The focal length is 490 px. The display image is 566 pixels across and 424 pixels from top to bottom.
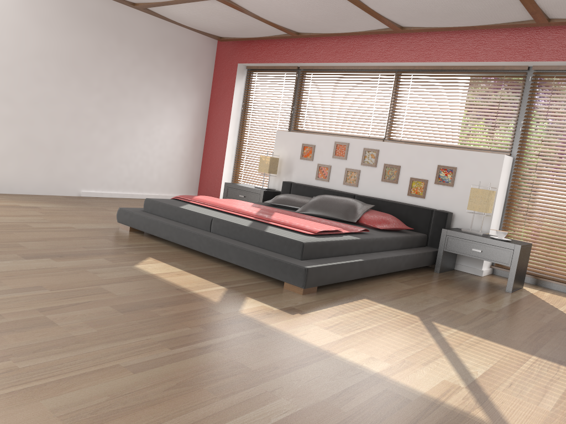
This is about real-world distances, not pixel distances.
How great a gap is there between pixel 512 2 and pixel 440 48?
1263mm

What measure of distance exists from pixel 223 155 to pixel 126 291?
15.5 ft

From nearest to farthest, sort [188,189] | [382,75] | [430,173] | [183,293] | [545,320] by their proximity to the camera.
1. [183,293]
2. [545,320]
3. [430,173]
4. [382,75]
5. [188,189]

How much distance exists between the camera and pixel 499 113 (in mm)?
5038

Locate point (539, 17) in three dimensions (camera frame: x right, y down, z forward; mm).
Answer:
(2194, -1665, 4188)

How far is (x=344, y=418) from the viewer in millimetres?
1697

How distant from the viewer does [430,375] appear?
219 centimetres

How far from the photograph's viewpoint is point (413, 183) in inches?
207

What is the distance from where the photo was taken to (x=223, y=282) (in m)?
3.18

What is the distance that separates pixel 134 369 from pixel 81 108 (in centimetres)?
491

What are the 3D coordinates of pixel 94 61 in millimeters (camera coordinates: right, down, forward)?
(-2298, -1834, 5967)

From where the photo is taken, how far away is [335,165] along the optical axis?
19.4 feet

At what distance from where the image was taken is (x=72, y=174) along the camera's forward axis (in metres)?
6.02

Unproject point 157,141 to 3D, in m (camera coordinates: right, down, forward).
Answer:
(-1.76, -1.00, 6.88)

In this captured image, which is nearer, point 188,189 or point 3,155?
point 3,155

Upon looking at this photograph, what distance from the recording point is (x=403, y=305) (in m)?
3.30

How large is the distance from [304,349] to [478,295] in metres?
2.24

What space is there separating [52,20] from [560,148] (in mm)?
5518

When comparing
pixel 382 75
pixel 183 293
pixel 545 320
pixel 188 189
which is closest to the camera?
pixel 183 293

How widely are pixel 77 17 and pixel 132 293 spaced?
436 cm

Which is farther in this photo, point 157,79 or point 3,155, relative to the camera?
point 157,79

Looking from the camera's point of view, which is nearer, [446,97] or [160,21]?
[446,97]

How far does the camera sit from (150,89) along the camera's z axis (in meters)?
6.63
